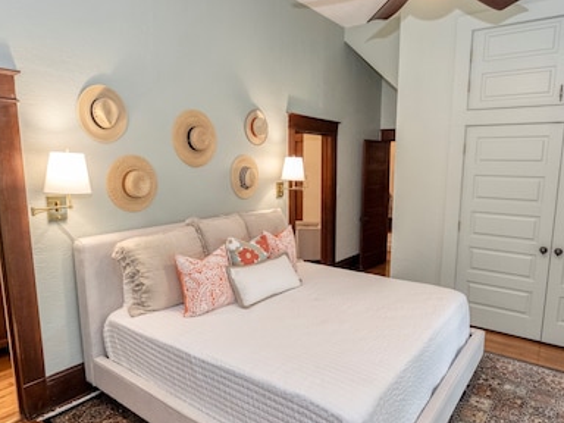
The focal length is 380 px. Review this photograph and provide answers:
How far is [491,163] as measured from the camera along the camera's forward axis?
3.21 meters

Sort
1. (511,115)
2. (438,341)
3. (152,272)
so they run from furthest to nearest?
(511,115)
(152,272)
(438,341)

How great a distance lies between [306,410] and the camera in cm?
150

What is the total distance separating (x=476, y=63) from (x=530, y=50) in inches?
15.8

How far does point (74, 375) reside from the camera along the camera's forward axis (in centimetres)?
256

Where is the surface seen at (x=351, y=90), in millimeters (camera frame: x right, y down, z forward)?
(909, -1545, 4877)

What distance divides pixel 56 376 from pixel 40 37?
2036mm

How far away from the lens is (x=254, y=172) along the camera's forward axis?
3.69m

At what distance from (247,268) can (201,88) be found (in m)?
1.55

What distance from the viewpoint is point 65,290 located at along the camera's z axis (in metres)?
2.49

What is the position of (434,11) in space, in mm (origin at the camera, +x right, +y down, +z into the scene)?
(1372, -1793, 3384)

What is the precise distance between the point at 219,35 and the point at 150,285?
6.90 ft

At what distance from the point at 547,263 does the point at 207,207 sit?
2.88 metres

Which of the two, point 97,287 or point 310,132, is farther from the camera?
point 310,132

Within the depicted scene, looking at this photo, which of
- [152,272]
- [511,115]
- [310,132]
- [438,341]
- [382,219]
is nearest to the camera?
[438,341]

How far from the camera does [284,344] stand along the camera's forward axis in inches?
74.9

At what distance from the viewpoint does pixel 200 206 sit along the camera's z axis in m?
3.26

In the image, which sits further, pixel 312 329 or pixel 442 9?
pixel 442 9

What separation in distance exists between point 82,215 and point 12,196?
0.40 meters

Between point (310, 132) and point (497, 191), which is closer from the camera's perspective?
point (497, 191)

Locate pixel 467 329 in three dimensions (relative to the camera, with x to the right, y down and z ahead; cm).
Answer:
(129, 82, 254)

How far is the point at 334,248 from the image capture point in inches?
195

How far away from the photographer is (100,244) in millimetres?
2475
